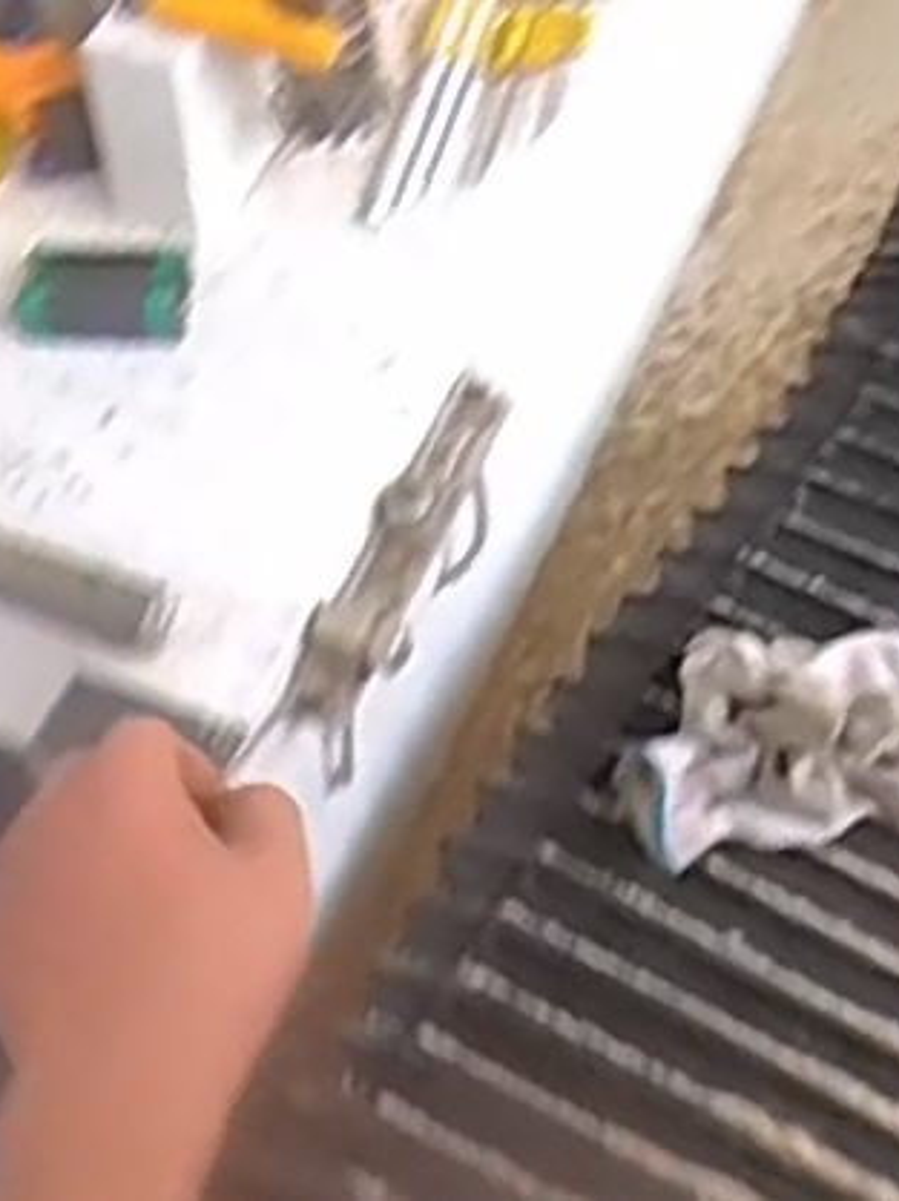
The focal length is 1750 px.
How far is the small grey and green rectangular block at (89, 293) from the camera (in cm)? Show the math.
Edge pixels: (16, 292), (188, 295)
Physical span ≈ 8.2 cm
Span in the image = √((188 − 16)² + (295 − 292)²) = 172 px
Depth = focal length × physical span / span in the image = 1750 × 8.2 / 172 = 83.4 cm
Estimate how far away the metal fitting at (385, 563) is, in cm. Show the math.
Edge pixels: (473, 373), (244, 774)
Physical span ≈ 20.5 cm
Span in the image = √((473 − 244)² + (774 − 373)²) = 462 px
Depth = focal length × physical span / span in the image = 1750 × 20.5 / 462 = 77.7 cm
